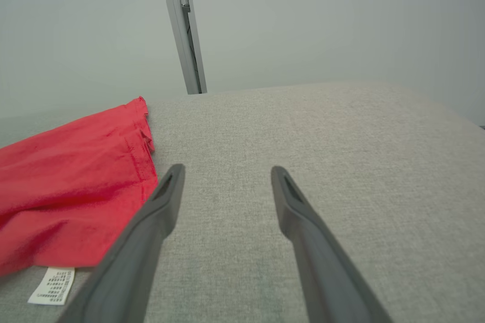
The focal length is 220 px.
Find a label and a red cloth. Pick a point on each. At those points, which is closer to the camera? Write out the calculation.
Label: at (50, 293), depth ≈ 14.6 cm
Red cloth: at (42, 203), depth ≈ 17.5 cm
Compare the depths: 14.6 < 17.5
Closer: label
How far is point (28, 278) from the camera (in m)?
0.155
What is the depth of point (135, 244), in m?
0.064
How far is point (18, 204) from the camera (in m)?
0.170
